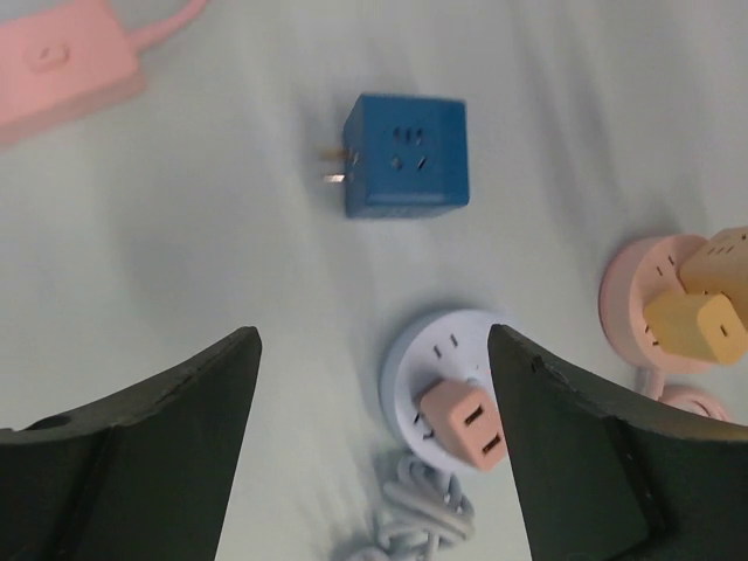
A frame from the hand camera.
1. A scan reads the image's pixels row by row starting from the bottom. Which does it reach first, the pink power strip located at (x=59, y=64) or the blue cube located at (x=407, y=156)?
The blue cube.
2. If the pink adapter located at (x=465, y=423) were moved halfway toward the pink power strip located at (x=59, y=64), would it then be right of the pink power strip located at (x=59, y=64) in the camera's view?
Yes.
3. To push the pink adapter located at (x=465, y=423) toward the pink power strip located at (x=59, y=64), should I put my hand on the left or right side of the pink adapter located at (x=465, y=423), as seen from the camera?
Right.
